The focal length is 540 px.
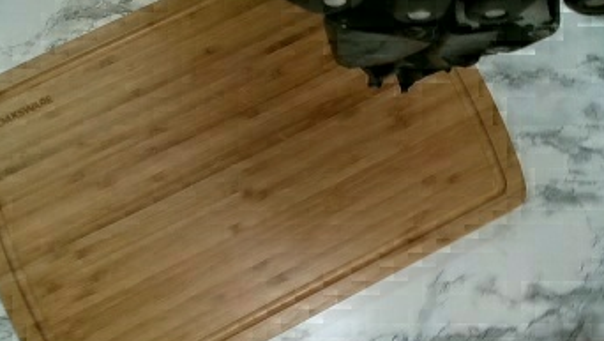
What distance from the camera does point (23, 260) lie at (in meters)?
0.427

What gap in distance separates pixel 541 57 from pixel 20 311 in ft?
1.584

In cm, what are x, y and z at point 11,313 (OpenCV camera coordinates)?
(-22.4, 11.1, 41.9)

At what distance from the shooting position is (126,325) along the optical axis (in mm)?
417

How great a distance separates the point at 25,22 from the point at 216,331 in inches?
12.59

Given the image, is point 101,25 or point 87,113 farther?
point 101,25

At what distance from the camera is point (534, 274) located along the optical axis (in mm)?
448

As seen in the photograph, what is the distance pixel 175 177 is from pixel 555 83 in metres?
0.337

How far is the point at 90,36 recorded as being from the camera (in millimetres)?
467

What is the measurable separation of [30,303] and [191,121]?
189 millimetres

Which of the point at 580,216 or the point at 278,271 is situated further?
the point at 580,216

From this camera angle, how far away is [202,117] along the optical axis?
0.451 meters

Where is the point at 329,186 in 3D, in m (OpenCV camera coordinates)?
(0.022, 0.013, 0.441)

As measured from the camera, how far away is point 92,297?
16.56 inches

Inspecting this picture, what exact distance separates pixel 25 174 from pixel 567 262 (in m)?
0.448

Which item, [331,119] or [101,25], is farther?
[101,25]

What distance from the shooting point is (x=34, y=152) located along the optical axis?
445 mm

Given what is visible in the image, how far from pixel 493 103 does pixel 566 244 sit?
0.430ft

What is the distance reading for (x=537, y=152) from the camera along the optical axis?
0.469 meters

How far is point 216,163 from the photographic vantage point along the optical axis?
442 millimetres

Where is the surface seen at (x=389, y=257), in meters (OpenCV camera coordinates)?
(0.070, 0.069, 0.435)
